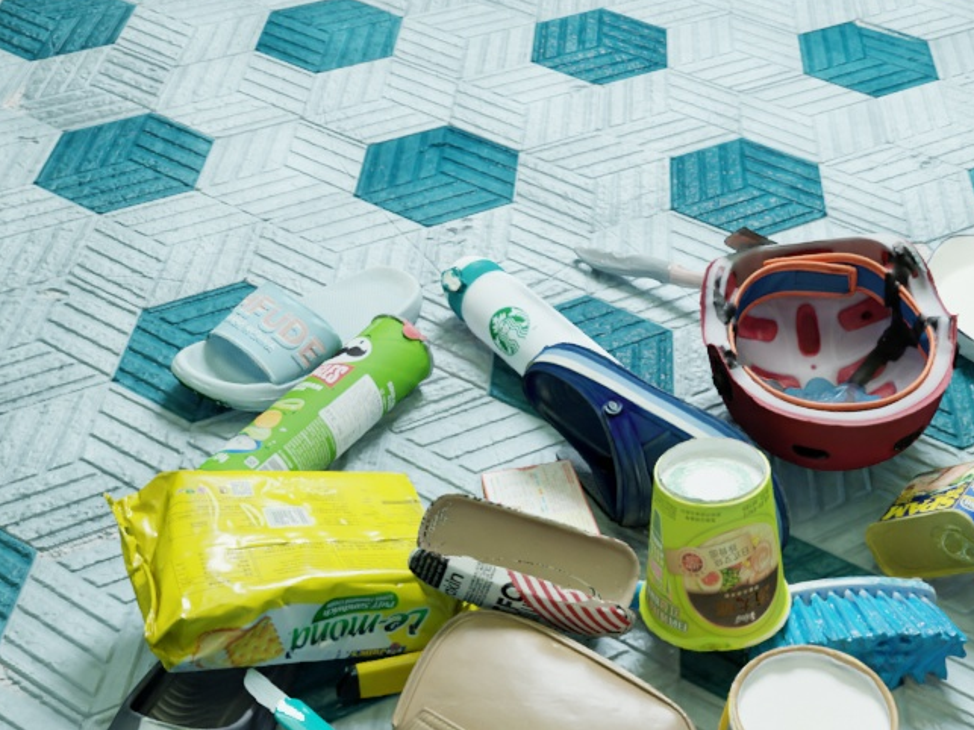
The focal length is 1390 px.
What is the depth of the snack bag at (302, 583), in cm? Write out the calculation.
Edge pixels: (121, 555), (419, 529)
Real size ≈ 21.6 cm
Size in pixels = √((419 - 121)² + (555 - 529)²) = 299 px
Distance from the camera = focal length × real size / size in pixels = 1390 × 21.6 / 299 = 100.4 cm
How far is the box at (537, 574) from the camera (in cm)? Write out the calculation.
Edge pixels: (418, 534), (633, 597)
Real size ≈ 15.7 cm
Size in pixels = √((633 - 418)² + (597 - 534)²) = 224 px
Distance from the camera = focal length × real size / size in pixels = 1390 × 15.7 / 224 = 97.4 cm
